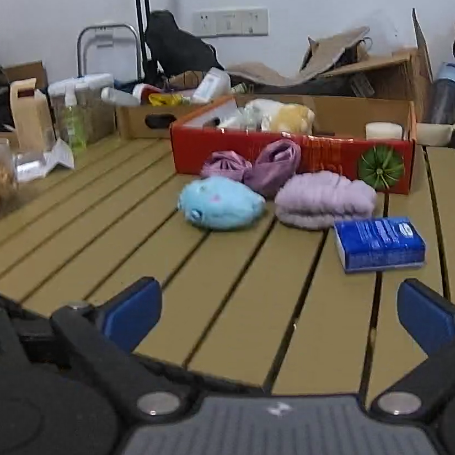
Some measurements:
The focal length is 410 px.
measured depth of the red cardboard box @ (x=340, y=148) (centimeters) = 49.0
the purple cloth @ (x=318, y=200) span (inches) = 4.2
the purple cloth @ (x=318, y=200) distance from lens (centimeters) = 41.9
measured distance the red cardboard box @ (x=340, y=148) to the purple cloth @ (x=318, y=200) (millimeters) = 99
